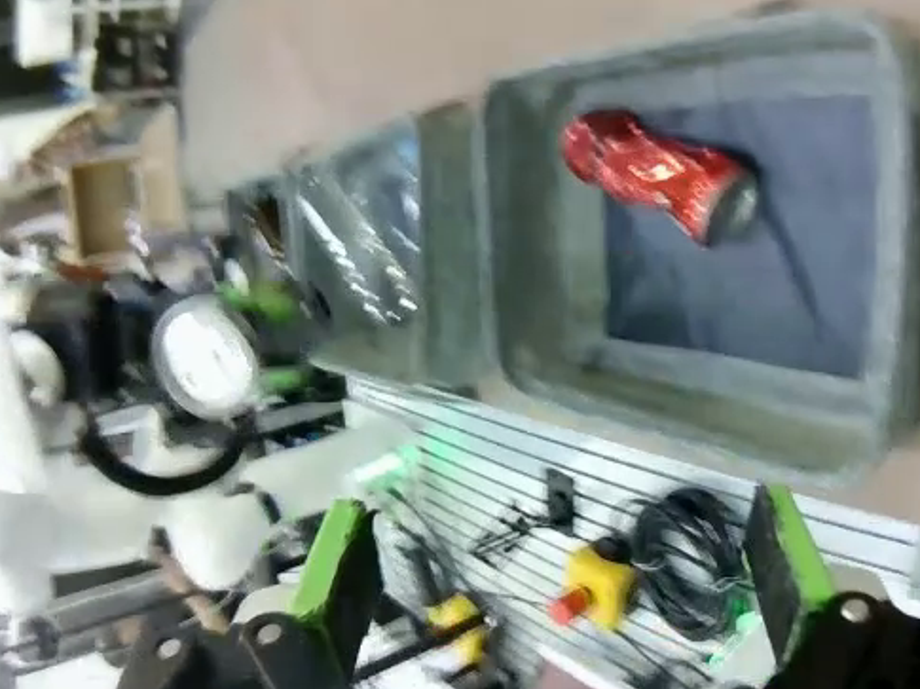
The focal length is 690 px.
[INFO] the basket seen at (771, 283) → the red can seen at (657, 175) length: 9 centimetres
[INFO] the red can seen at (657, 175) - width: 4 centimetres
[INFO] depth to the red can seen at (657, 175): 40 centimetres
